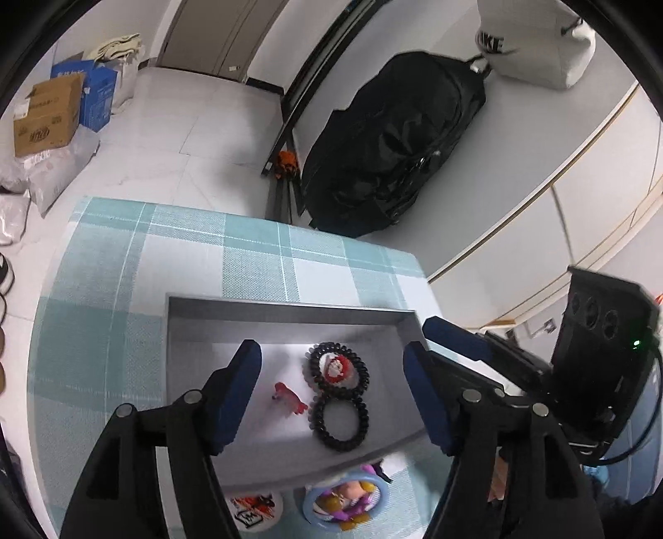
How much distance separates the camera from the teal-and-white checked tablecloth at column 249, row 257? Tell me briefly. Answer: 22.5 centimeters or so.
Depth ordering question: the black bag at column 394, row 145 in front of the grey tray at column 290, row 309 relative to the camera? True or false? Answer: False.
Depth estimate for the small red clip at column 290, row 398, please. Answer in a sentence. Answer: The depth is 15.8 centimeters.
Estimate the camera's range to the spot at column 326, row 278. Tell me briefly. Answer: Roughly 26.1 centimeters.
